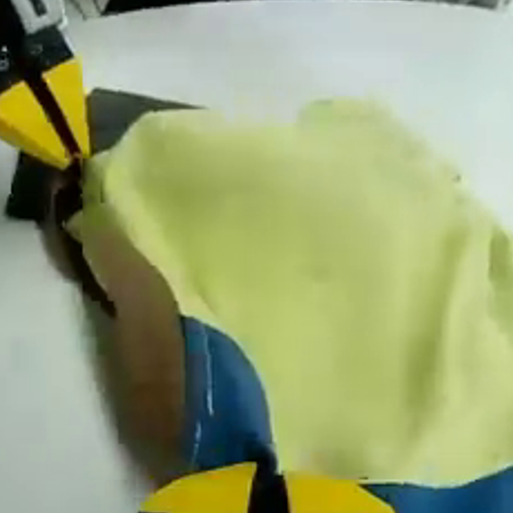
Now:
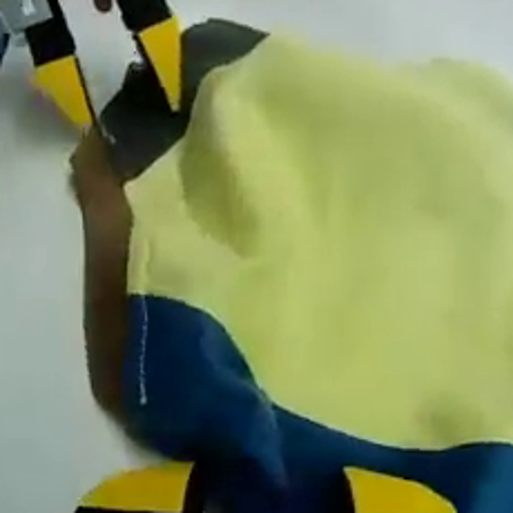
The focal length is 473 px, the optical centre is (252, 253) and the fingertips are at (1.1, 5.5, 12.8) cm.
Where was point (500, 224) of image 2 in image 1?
[382, 271]
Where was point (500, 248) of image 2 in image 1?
[383, 296]
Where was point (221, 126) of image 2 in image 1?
[114, 203]
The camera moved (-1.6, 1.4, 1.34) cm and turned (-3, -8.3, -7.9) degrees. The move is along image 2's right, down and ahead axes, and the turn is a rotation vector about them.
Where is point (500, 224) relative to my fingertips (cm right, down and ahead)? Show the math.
Same point in image 1: (382, 271)
Lens distortion: too large to triangulate
Depth: about 17.8 cm
Right of the camera: about 10.4 cm
Down from the camera: about -1.2 cm
Offset = (right, down, depth) - fingertips = (10.4, -1.2, 17.8) - (1.1, 5.5, 12.8) = (9.3, -6.7, 5.0) cm
Would the fingertips close on that exact spot? no
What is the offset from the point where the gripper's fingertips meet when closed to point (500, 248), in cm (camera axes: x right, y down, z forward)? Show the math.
Same point in image 1: (383, 296)
Lens distortion: too large to triangulate
Depth: about 17.3 cm
Right of the camera: about 10.1 cm
Down from the camera: about -0.2 cm
Offset = (right, down, depth) - fingertips = (10.1, -0.2, 17.3) - (1.1, 5.5, 12.8) = (9.0, -5.7, 4.5) cm
Would the fingertips close on that exact spot? no
